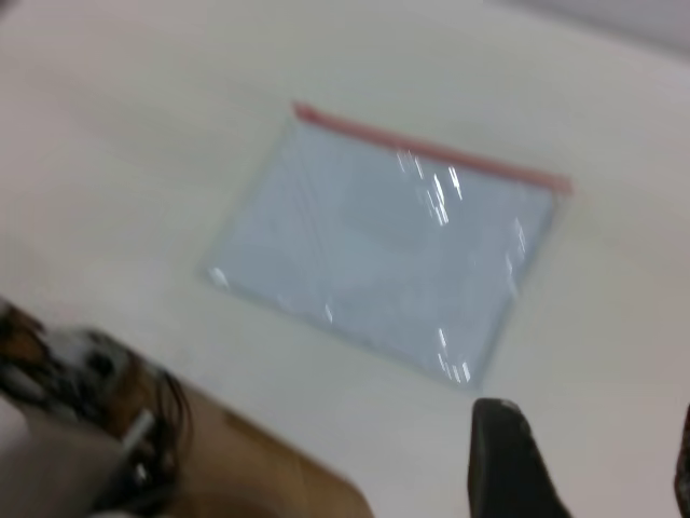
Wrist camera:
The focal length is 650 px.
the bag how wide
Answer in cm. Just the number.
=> 30.3
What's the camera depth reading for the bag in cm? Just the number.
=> 66.4
